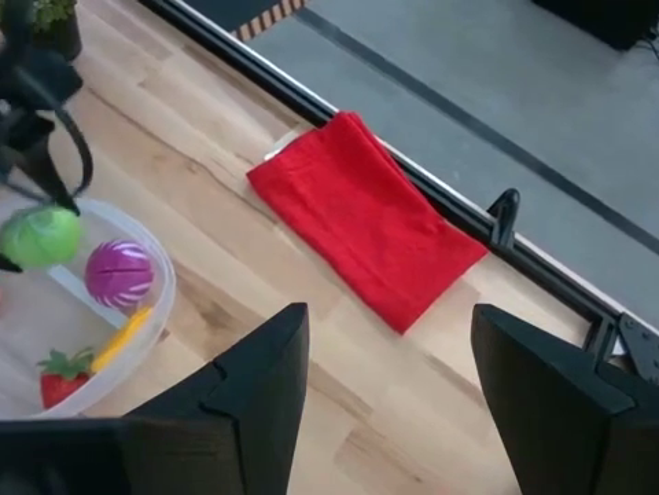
The camera is separated from the surface at <320, 363> by 0.394m.
The camera is separated from the surface at <327, 293> by 0.425m.
The camera is separated from the surface at <396, 90> by 1.895m.
The camera is separated from the surface at <107, 146> by 0.470m.
